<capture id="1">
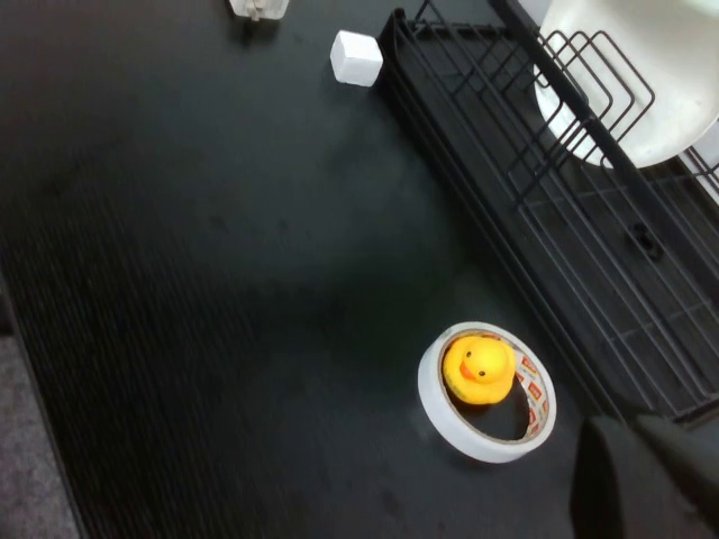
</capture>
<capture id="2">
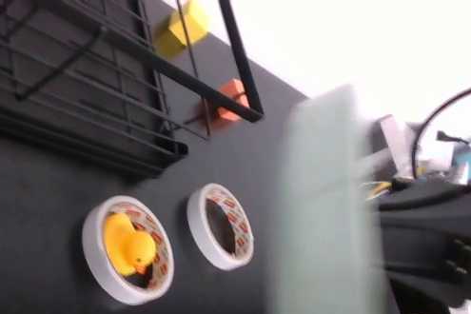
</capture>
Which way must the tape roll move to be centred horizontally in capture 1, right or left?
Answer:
left
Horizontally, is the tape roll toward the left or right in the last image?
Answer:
left
